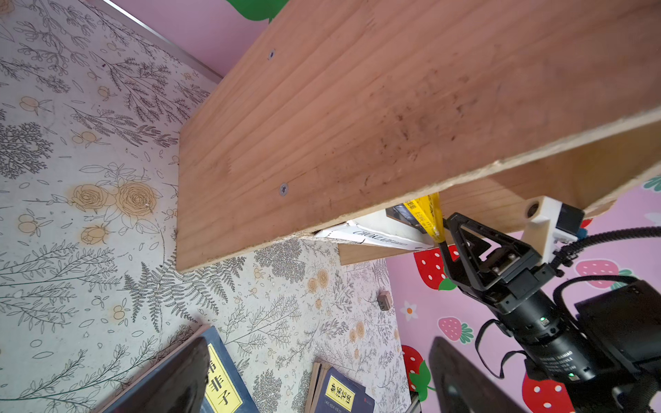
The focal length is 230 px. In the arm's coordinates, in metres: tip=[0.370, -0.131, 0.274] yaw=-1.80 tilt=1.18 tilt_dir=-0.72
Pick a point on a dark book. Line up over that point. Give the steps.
Dark book: pixel (228, 398)
Spot straight below the gripper: (130, 351)
Gap right in the picture ≈ 0.118 m
Gap up in the picture ≈ -0.049 m
Picture right, in the arm's axes = (cos(yaw), sin(yaw)) = (cos(-1.80), sin(-1.80)) = (-0.227, -0.974)
Picture up, in the arm's axes = (-sin(yaw), cos(yaw)) = (0.974, -0.227)
Move = gap right × picture right + gap up × picture up = 0.118 × (-0.227, -0.974) + (-0.049) × (0.974, -0.227) = (-0.075, -0.104) m
New position = tip + move = (0.370, -0.131) + (-0.075, -0.104) = (0.295, -0.235) m
Length of the move = √((-0.075)² + (-0.104)²) = 0.128 m
Already lined up (within 0.02 m)? 0.128 ≥ 0.02, so no
